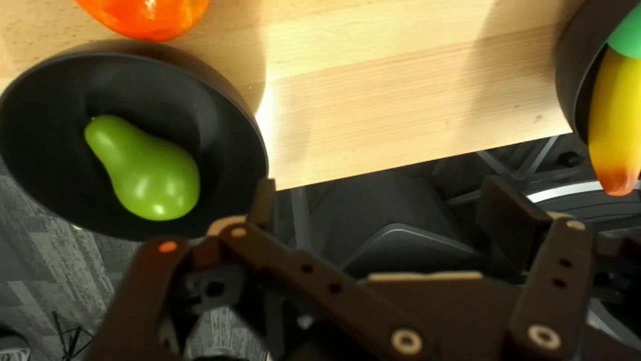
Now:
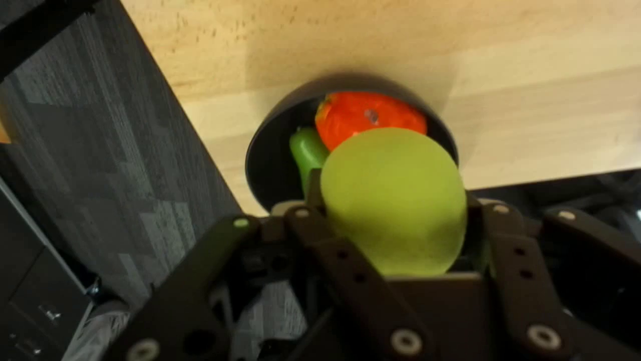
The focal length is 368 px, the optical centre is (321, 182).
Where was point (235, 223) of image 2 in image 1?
on the gripper
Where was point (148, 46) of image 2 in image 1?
out of view
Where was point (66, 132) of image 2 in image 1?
out of view
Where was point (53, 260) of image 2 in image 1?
out of view
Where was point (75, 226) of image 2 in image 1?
out of view
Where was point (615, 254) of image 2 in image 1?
on the gripper
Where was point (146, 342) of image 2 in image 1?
on the gripper
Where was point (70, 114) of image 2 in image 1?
out of view
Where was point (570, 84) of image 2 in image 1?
[389, 64]
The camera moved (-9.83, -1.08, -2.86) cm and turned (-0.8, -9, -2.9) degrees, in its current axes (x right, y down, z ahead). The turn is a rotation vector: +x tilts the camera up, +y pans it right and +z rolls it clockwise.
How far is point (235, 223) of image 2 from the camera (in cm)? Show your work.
Match in image 1: it moves with the camera, so can't triangulate
Depth ≈ 11.7 cm
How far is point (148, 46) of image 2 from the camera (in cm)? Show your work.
Match in image 1: out of view, so can't triangulate
Depth ≈ 29.1 cm
